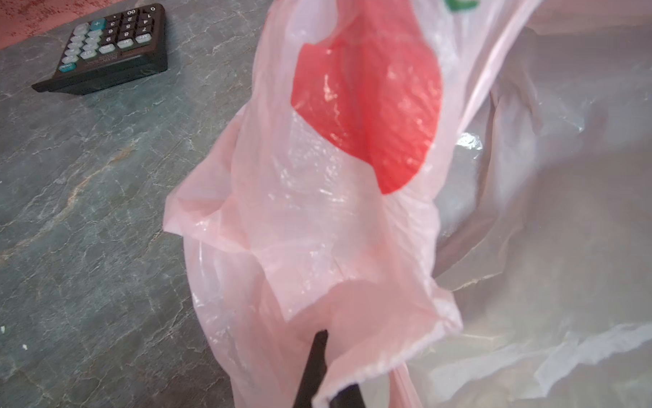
<question>Give the depth of pixel column 176, row 344 relative to the camera.</question>
<answer>0.197m.</answer>
<question>How far is pixel column 84, row 325 from pixel column 91, row 304?</question>
<answer>0.015m.</answer>
<question>Quick one: depth of pixel column 175, row 370?</question>
<answer>0.191m.</answer>
<question>What distance is pixel column 91, row 304 from the camera at?</question>
<answer>0.213m.</answer>
<question>what depth is pixel column 168, row 317 at</question>
<answer>0.204m.</answer>
